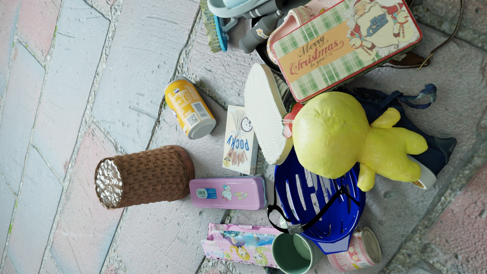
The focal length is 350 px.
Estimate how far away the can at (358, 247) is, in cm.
63.2
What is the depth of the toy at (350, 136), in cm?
51.0
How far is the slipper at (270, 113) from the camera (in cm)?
66.3
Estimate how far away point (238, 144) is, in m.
0.78
